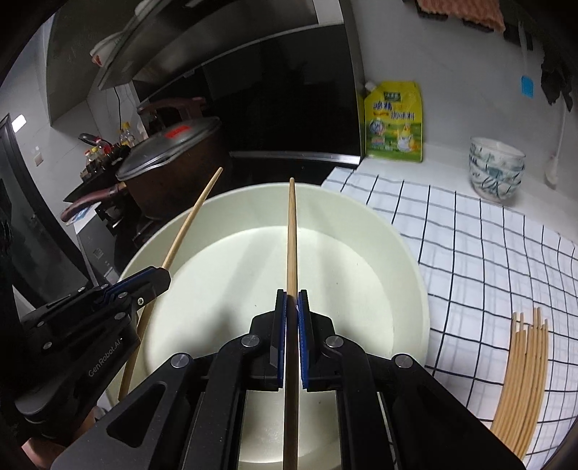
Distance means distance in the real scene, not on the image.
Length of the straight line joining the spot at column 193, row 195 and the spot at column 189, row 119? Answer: 14.7 centimetres.
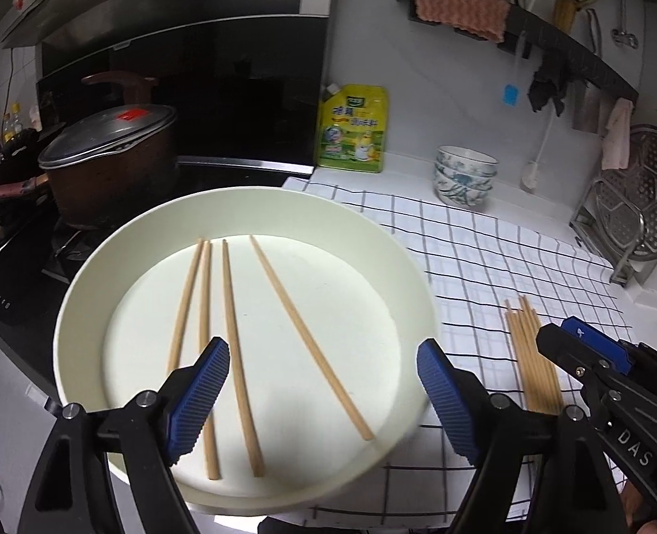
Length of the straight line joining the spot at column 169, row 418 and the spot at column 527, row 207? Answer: 75.6 centimetres.
